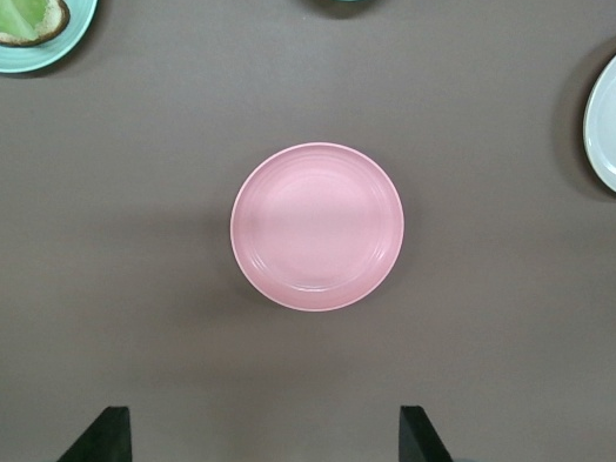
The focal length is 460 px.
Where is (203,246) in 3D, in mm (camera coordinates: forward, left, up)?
(537, 124, -18)

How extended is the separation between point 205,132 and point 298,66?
0.409 feet

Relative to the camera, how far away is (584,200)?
0.57 metres

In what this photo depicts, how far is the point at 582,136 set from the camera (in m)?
0.55

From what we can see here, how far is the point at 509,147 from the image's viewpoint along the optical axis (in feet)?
1.78

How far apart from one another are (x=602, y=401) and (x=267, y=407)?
0.47 meters

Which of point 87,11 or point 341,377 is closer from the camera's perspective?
point 87,11

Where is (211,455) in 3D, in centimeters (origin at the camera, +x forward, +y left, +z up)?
(60.7, 13.2, -30.6)

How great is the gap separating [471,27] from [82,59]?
419 mm

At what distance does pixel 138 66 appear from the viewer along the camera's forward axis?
0.48 metres

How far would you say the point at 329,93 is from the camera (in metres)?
0.51

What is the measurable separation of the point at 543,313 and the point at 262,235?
1.249ft

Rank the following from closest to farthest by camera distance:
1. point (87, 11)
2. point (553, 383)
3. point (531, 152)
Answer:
point (87, 11), point (531, 152), point (553, 383)

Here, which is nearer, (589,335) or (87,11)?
(87,11)

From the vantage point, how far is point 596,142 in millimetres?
537

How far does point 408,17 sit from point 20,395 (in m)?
0.65

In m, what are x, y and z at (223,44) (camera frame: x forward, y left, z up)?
(0.486, 0.090, 0.199)

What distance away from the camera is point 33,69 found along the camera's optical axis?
45.4 centimetres

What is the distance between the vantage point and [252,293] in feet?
1.83

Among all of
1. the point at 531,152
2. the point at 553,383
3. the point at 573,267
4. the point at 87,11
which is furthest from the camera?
the point at 553,383

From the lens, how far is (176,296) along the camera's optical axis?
549mm

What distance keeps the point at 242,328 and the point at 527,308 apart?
0.37 meters

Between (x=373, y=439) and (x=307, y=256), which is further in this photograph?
(x=373, y=439)
